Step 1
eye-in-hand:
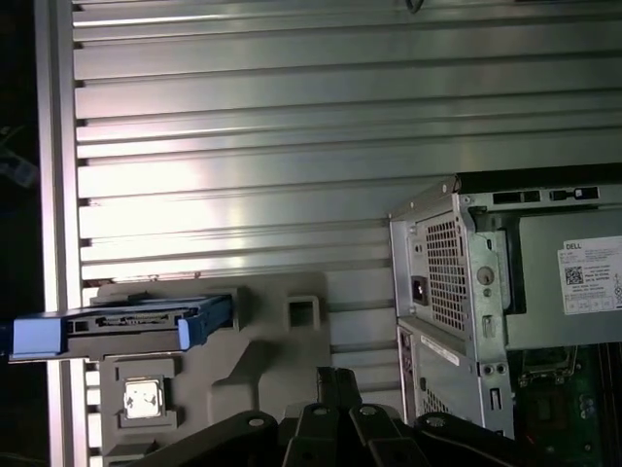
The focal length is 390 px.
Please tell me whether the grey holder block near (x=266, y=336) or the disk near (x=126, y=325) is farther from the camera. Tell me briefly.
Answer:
Looks like the grey holder block.
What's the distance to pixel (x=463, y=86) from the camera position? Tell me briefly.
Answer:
38.9 cm.
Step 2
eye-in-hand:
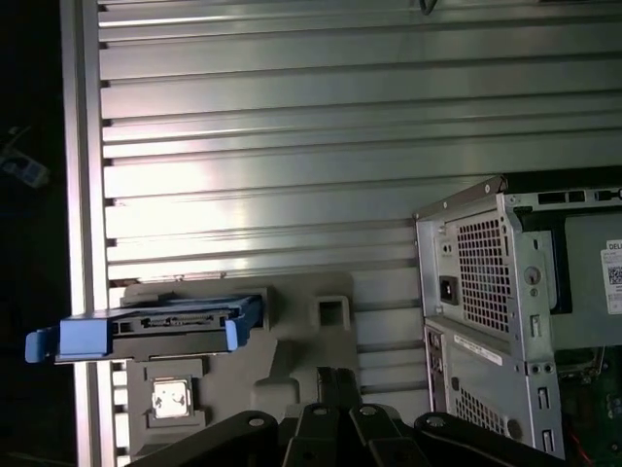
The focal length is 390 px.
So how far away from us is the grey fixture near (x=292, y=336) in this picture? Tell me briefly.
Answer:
Approximately 36.5 cm.
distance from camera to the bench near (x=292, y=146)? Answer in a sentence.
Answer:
I'd say 38.1 cm.
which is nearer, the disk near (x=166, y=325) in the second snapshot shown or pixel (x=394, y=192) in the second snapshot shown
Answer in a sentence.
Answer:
It's the disk near (x=166, y=325) in the second snapshot shown.
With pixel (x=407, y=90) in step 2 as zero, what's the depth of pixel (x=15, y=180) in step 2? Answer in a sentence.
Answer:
Pixel (x=15, y=180) in step 2 is farther by 78.8 cm.
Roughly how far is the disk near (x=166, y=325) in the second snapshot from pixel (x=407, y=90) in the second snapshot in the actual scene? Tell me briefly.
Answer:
Somewhere around 31.8 cm.
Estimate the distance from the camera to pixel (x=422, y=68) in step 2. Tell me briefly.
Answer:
About 38.9 cm from the camera.
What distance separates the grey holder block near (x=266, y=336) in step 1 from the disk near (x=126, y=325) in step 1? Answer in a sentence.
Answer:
I'd say 16.6 cm.
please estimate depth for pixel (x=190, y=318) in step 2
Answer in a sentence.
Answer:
It's 21.9 cm away.
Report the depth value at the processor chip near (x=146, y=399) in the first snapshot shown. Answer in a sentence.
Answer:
That's 34.4 cm.
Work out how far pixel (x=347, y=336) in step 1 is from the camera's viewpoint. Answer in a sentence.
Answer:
Its depth is about 37.1 cm.
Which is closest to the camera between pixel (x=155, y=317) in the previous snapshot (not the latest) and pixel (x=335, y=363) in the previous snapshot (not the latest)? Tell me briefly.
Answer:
Going with pixel (x=155, y=317) in the previous snapshot (not the latest).
